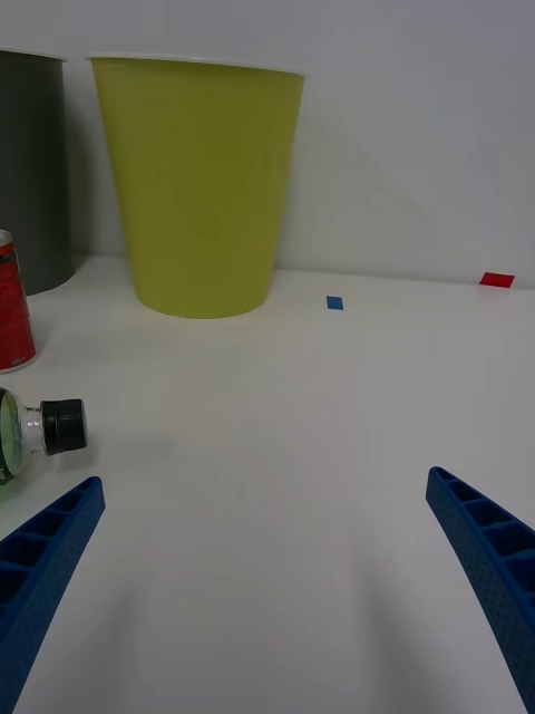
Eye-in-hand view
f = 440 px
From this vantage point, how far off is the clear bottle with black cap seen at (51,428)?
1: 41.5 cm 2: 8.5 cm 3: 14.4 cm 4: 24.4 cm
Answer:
4: 24.4 cm
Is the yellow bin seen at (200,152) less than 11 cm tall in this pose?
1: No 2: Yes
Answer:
1: No
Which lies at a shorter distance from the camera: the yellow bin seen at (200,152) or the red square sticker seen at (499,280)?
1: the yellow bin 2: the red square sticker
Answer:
1: the yellow bin
